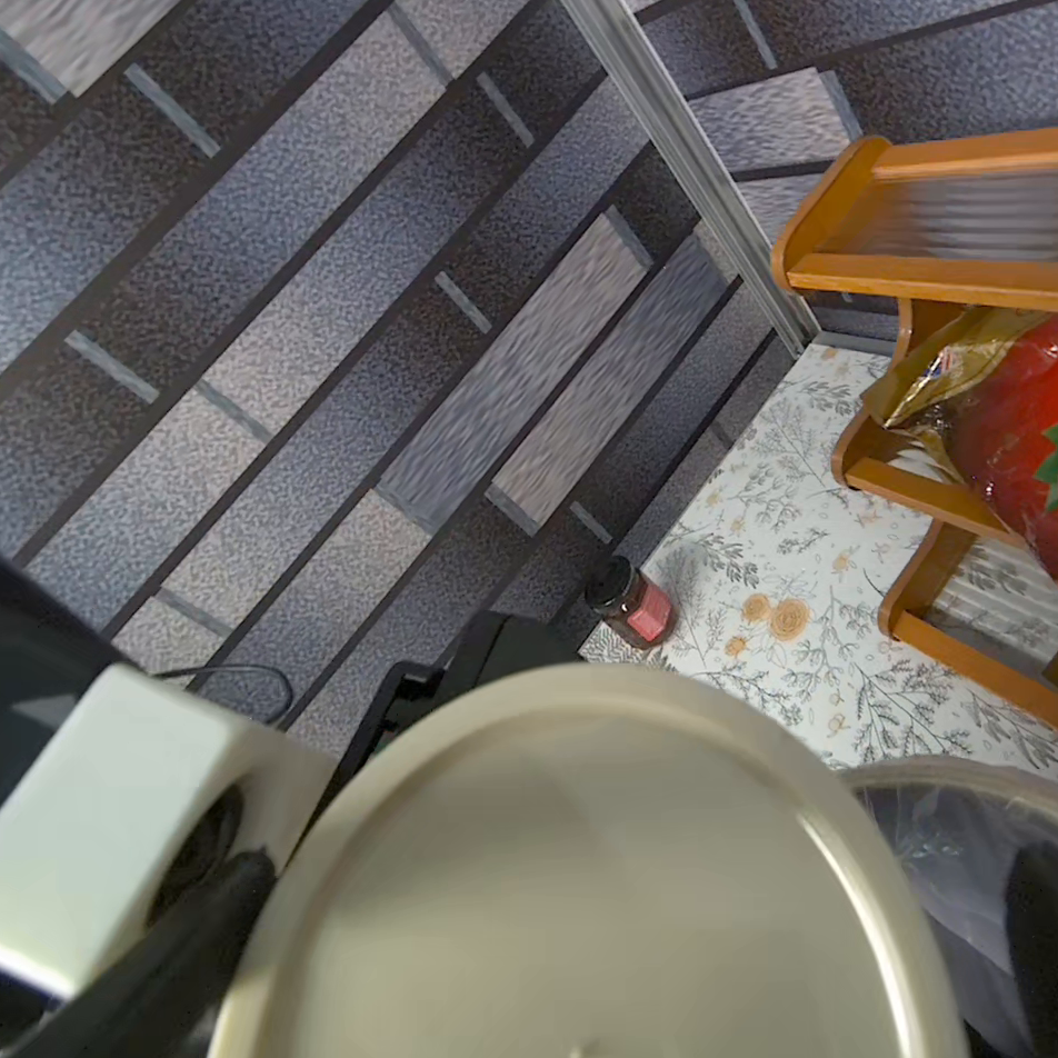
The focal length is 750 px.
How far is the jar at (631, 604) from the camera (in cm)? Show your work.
Physical size ~ 8.9 cm
Edges: (598, 570), (664, 637)
Apparent size = sqrt((664 - 598)**2 + (637 - 570)**2) = 94 px
Depth = focal length * physical size / apparent size = 750 * 8.9 / 94 = 71.0 cm
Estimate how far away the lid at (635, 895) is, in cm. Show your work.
Physical size ~ 7.7 cm
Edges: (272, 895), (910, 895)
Apparent size = 910 - 272 = 638 px
Depth = focal length * physical size / apparent size = 750 * 7.7 / 638 = 9.1 cm
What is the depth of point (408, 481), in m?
0.725
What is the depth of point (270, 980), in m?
0.086
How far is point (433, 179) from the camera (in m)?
0.672
